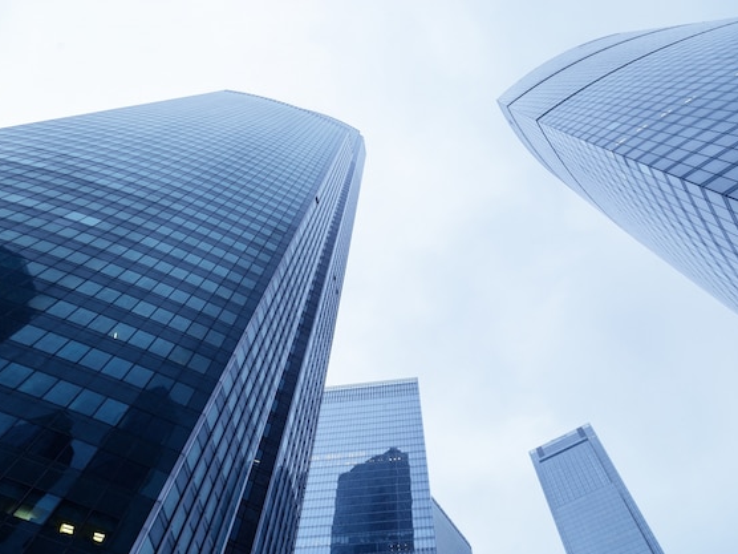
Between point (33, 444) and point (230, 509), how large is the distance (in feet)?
53.7

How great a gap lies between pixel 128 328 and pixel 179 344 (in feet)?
12.2

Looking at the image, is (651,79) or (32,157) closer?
(32,157)

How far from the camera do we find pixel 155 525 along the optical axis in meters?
24.7

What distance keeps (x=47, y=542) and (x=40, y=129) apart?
215ft

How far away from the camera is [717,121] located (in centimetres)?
4426

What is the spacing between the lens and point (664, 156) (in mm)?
44548

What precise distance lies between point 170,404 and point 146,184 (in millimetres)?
35506

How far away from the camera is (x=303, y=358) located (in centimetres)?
7307

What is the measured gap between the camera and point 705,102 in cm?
4960

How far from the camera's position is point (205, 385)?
33.2 meters

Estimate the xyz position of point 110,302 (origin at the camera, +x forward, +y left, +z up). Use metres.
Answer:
(36.14, 19.53, -1.91)

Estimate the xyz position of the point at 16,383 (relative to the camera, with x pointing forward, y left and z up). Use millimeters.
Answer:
(26795, 19802, -5963)

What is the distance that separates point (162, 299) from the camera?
39.2 meters

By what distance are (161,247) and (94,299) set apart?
1112 cm

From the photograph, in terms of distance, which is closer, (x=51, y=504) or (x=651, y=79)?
(x=51, y=504)

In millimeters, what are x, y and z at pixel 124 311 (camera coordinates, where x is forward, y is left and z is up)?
(35845, 18369, -2588)

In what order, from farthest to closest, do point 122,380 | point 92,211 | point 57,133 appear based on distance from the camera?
point 57,133, point 92,211, point 122,380

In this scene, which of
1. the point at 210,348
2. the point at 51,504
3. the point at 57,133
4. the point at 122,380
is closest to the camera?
the point at 51,504

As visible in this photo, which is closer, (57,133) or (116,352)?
(116,352)

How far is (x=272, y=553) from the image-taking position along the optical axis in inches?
2048

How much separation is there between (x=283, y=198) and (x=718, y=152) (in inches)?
2076

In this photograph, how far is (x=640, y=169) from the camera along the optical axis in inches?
1878
